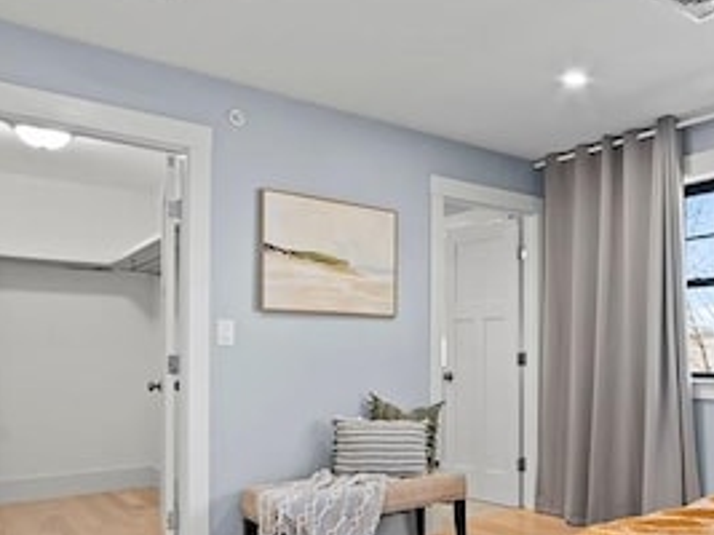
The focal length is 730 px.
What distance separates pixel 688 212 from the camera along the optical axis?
13.0 feet

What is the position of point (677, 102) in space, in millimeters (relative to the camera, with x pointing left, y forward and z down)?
(-1658, 3627, -863)

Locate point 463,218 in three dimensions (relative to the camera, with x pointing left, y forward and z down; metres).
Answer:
(-0.82, 5.46, -0.36)

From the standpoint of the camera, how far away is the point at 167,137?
3.70 meters

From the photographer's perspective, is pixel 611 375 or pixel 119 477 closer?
pixel 611 375

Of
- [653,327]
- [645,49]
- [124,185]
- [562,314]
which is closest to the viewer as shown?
[645,49]

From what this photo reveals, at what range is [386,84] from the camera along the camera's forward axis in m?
3.73

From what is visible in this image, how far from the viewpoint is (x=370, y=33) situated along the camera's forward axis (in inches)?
126

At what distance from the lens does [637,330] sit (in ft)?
12.6

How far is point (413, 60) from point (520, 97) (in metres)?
0.65

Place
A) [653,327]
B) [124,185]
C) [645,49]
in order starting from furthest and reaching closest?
[124,185] → [653,327] → [645,49]

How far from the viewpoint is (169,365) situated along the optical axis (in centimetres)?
378

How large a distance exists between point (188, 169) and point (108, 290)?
3045 millimetres

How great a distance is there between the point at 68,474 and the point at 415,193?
11.7 ft

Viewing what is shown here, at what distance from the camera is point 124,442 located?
248 inches

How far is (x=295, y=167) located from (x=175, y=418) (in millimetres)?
1368

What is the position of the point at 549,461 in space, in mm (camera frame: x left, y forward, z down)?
(-1233, 4480, 1249)

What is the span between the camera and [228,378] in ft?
12.3

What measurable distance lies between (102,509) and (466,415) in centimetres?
253

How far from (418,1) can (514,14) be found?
370mm

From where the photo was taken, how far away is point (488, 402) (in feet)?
16.5

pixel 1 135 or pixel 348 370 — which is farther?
pixel 1 135
